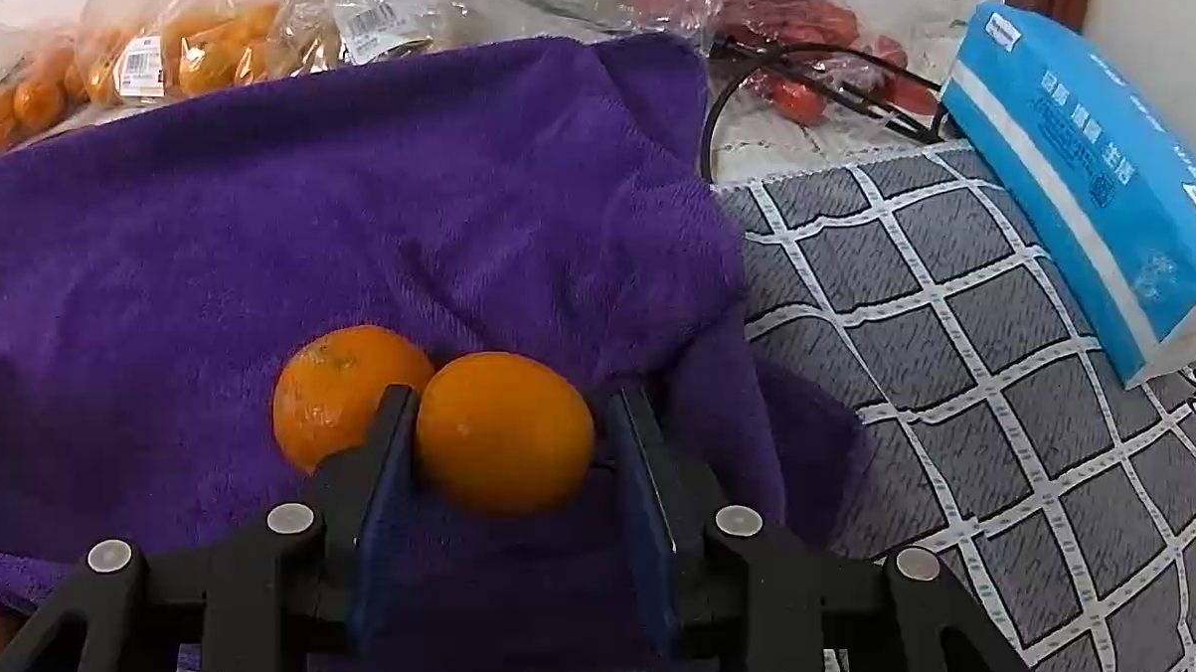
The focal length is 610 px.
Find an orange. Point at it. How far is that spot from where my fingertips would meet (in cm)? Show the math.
Where the fingertips would meet: pixel (519, 417), depth ≈ 12.9 cm
Orange: pixel (505, 439), depth ≈ 10.1 cm
Forward = object depth − fingertip depth = 10.1 − 12.9 = -2.8 cm
Right of the fingertips ≈ -0.3 cm
Down from the fingertips ≈ -0.4 cm
Straight-line distance = √(forward² + right² + down²) = √((-2.8)² + (-0.3)² + (-0.4)²) = 2.8 cm
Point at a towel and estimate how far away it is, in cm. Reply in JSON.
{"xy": [130, 277], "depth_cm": 20.5}
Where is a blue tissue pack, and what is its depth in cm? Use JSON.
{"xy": [1025, 107], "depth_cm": 16.7}
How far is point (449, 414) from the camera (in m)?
0.104
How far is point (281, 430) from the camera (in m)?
0.132
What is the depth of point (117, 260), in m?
0.213
